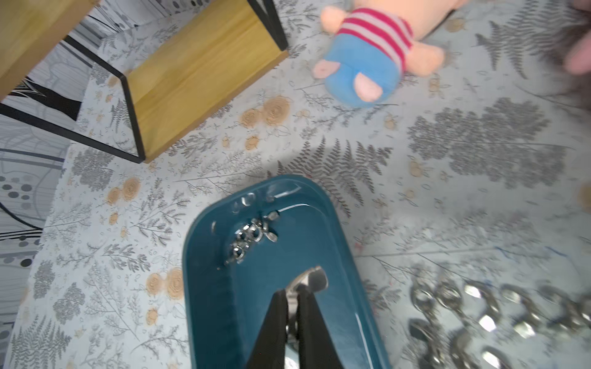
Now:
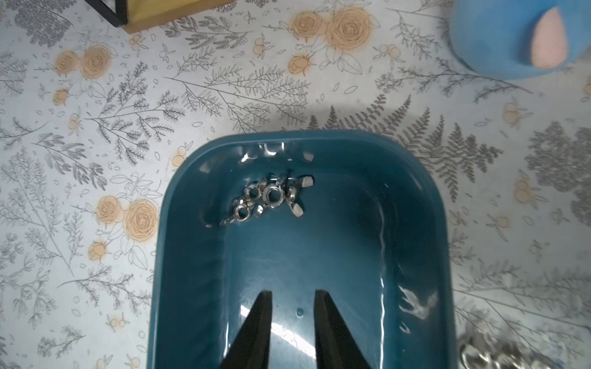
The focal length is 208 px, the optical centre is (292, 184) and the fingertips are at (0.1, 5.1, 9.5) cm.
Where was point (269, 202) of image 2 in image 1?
[253, 238]
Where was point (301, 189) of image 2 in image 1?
[270, 221]
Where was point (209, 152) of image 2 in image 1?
[203, 218]
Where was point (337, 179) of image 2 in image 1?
[293, 205]
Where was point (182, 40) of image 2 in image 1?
[179, 155]
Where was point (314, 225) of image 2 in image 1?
[287, 242]
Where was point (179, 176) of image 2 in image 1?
[188, 240]
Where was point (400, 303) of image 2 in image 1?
[354, 276]
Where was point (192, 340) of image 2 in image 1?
[220, 349]
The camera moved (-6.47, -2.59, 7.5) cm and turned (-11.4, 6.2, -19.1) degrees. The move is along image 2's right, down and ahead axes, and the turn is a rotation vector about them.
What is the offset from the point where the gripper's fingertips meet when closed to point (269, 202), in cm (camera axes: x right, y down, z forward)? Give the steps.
In image 1: (253, 238)
Lens distortion: small
With the camera's turn undone = (253, 238) rotated by (11.4, -6.2, 19.1) degrees = (222, 178)
Disparity in x = 222 - 269 = -47 px
Pixels from centre = 222 - 292 = -70 px
Depth = (focal length * move right - pixels from centre * move ahead) / disparity = (208 * (-6.47) - (-70) * 7.5) / (-47) = (-1345.76 - (-525)) / (-47) = -820.76 / (-47) = 17.5 cm
Right of the camera = (x - centre x) * depth / focal length = (269 - 292) * 17.5 / 208 = -1.9 cm
Down from the camera = (y - centre y) * depth / focal length = (202 - 184) * 17.5 / 208 = 1.5 cm
Offset = (right, down, depth) - fingertips = (-1.9, 1.5, 17.5) - (0.1, 5.1, 9.5) = (-2.0, -3.6, 8.0) cm
Between the fingers? no
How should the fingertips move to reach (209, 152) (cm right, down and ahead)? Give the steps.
In image 1: (203, 218)
Lens distortion: small
With the camera's turn undone = (203, 218) rotated by (11.4, -6.2, 19.1) degrees = (175, 141)
Disparity in x = 175 - 209 = -34 px
Pixels from centre = 175 - 292 = -117 px
Depth = (focal length * move right - pixels from centre * move ahead) / disparity = (208 * (-6.47) - (-117) * 7.5) / (-34) = (-1345.76 - (-877.5)) / (-34) = -468.26 / (-34) = 13.8 cm
Right of the camera = (x - centre x) * depth / focal length = (209 - 292) * 13.8 / 208 = -5.5 cm
Down from the camera = (y - centre y) * depth / focal length = (152 - 184) * 13.8 / 208 = -2.1 cm
Offset = (right, down, depth) - fingertips = (-5.5, -2.1, 13.8) - (0.1, 5.1, 9.5) = (-5.6, -7.2, 4.3) cm
Between the fingers? no
